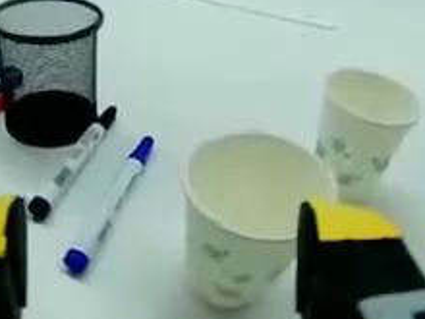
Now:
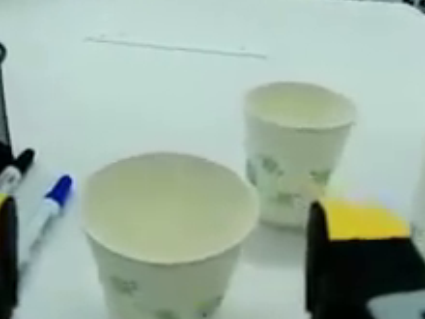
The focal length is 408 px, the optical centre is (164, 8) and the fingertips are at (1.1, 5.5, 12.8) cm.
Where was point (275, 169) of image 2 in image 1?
[342, 150]
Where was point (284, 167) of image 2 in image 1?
[351, 150]
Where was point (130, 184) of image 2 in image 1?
[225, 158]
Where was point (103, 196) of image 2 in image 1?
[202, 166]
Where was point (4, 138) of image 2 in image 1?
[90, 94]
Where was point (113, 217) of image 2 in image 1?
[206, 188]
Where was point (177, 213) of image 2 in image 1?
[259, 186]
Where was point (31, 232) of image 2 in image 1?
[116, 192]
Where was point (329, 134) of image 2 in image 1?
[394, 129]
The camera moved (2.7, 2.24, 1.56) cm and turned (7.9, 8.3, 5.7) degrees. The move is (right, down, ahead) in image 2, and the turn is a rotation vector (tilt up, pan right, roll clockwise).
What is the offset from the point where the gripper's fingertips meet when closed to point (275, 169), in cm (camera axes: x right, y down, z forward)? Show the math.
In image 1: (342, 150)
Lens distortion: too large to triangulate
Estimated depth ≈ 22.5 cm
Right of the camera ≈ 6.6 cm
Down from the camera ≈ 9.6 cm
Offset = (right, down, depth) - fingertips = (6.6, 9.6, 22.5) - (1.1, 5.5, 12.8) = (5.5, 4.1, 9.7) cm
If I closed now, would that point be between the fingertips? no
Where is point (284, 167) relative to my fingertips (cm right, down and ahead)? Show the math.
In image 1: (351, 150)
Lens distortion: too large to triangulate
Estimated depth ≈ 22.1 cm
Right of the camera ≈ 7.1 cm
Down from the camera ≈ 9.4 cm
Offset = (right, down, depth) - fingertips = (7.1, 9.4, 22.1) - (1.1, 5.5, 12.8) = (6.0, 3.9, 9.3) cm
If I closed now, would that point be between the fingertips? no
